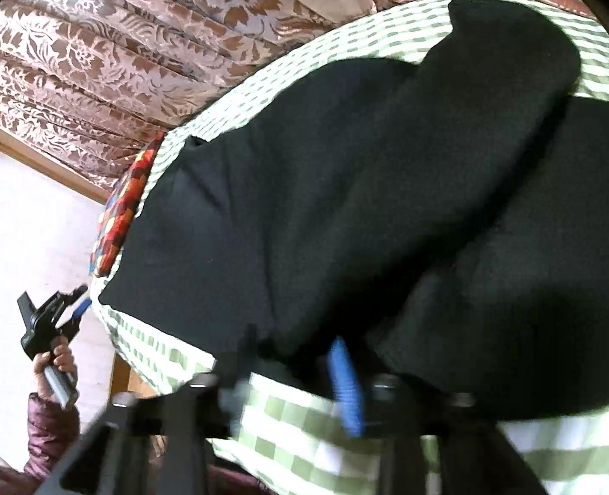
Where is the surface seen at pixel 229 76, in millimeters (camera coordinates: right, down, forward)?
(-155, -374, 466)

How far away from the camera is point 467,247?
0.343 feet

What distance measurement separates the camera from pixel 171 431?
0.05m

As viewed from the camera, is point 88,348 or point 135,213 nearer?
point 135,213

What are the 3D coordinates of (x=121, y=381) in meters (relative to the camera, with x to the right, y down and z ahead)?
(-1.373, 0.984, 1.427)

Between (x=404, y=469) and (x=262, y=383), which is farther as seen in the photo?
(x=262, y=383)

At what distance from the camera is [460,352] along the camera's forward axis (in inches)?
3.53

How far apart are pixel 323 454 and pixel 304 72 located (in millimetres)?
395

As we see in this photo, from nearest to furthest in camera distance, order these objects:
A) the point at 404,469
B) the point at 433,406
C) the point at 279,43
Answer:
the point at 404,469 → the point at 433,406 → the point at 279,43

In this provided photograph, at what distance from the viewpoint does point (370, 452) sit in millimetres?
92

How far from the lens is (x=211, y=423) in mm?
61

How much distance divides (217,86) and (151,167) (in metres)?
0.30

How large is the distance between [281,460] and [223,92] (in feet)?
2.18

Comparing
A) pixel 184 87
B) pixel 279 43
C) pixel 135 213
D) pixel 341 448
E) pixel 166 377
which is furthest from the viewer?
pixel 135 213

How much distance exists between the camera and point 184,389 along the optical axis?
7.0 cm

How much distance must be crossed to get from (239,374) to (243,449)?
0.10 meters

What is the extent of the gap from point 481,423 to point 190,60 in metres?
0.63

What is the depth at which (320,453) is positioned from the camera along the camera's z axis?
10.3 centimetres

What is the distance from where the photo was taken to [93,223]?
4.719 feet

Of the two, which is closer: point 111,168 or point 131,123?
point 131,123

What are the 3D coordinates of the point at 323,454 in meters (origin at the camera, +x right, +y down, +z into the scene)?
(0.011, 0.104, 0.102)

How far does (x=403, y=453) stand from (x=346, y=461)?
7.2 centimetres

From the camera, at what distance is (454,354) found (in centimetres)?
9.1
